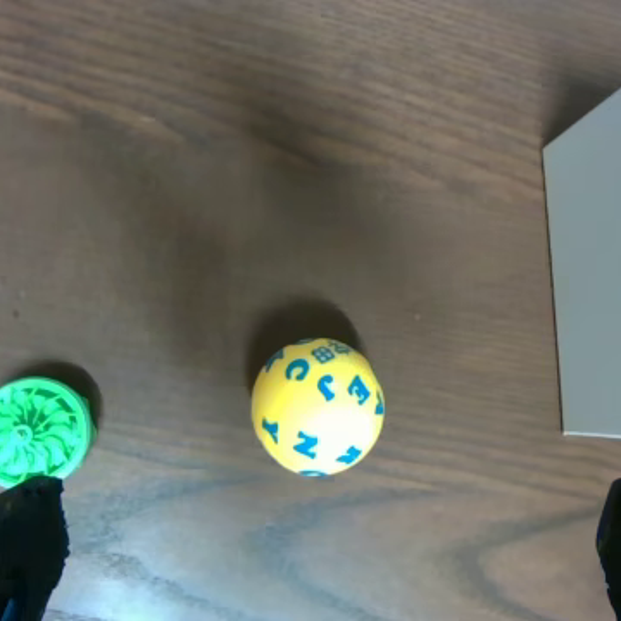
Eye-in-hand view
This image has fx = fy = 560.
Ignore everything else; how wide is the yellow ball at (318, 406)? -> The yellow ball at (318, 406): about 0.060 meters.
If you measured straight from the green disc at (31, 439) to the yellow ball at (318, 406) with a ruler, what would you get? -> It's about 0.131 meters.
